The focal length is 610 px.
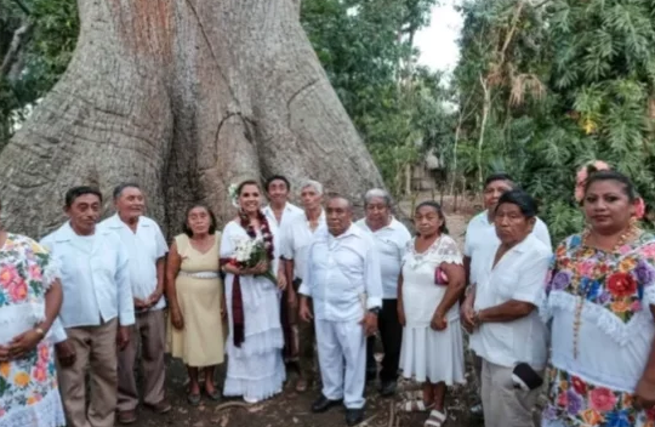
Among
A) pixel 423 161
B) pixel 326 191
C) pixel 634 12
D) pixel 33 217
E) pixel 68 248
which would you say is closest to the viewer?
pixel 68 248

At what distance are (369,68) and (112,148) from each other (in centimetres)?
859

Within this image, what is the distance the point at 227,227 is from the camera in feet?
14.0

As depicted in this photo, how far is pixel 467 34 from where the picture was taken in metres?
15.2

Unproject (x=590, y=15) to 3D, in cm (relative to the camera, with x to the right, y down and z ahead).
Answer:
(332, -251, 784)

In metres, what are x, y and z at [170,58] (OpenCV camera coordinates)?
(-1.42, -1.40, 5.52)

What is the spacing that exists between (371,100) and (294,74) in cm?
766

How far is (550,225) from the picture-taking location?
7843 mm

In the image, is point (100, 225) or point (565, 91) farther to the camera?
point (565, 91)

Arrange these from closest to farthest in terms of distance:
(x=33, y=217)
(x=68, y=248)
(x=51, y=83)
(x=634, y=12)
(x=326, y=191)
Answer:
(x=68, y=248) → (x=33, y=217) → (x=326, y=191) → (x=634, y=12) → (x=51, y=83)

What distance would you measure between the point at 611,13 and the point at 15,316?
7.41 metres

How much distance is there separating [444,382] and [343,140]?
263 cm

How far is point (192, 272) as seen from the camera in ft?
14.1

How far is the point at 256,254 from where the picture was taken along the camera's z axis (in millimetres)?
4185

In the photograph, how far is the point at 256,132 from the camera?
5623 millimetres

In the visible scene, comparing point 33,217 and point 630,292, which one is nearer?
point 630,292

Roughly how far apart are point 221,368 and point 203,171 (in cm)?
173

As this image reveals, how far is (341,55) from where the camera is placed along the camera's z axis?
12.4 metres

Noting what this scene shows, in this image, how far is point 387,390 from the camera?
4397mm

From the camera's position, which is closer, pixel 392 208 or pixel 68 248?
pixel 68 248

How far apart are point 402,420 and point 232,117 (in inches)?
118

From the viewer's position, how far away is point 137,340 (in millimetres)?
4465

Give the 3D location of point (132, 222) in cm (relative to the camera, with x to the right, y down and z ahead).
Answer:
(-134, 6, 416)
